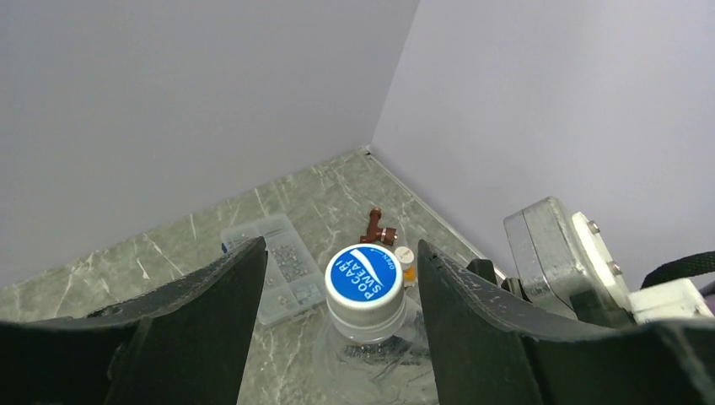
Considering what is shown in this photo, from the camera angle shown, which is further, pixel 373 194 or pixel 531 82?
pixel 373 194

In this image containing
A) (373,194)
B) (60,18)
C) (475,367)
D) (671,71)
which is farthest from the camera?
(373,194)

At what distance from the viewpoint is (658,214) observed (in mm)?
619

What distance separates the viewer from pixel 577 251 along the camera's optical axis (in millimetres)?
132

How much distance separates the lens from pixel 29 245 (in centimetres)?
54.8

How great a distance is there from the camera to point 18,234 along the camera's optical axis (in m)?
0.528

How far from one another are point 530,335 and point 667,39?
27.38 inches

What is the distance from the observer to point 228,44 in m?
0.555

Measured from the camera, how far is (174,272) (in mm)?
646

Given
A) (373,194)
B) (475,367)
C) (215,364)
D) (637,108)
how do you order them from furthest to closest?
1. (373,194)
2. (637,108)
3. (215,364)
4. (475,367)

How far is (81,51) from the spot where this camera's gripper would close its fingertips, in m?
0.475

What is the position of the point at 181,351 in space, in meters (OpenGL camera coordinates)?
(-0.038, -0.031, -0.078)

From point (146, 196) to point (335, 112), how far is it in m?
0.434

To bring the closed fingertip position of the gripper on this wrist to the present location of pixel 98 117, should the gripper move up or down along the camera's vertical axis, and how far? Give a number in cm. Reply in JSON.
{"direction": "up", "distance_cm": 13.7}

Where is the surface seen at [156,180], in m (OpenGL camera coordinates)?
(-0.348, 0.043, -0.629)

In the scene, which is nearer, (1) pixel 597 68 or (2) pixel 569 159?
(1) pixel 597 68

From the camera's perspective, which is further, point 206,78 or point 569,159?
point 569,159

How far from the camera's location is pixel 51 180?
50.9 centimetres

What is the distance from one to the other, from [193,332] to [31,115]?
1.727 feet

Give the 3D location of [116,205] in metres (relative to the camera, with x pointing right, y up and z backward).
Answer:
(-0.404, -0.001, -0.607)

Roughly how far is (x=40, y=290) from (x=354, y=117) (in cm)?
69.8

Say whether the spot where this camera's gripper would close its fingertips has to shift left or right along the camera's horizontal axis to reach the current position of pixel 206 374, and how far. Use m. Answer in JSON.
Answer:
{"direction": "left", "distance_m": 0.031}

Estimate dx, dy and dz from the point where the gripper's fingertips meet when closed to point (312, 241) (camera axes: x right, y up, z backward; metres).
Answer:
(-0.087, -0.060, -0.617)

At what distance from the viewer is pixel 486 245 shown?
895mm

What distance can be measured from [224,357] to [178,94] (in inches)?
21.65

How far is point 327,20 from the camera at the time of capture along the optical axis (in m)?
0.654

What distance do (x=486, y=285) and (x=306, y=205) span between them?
0.751 m
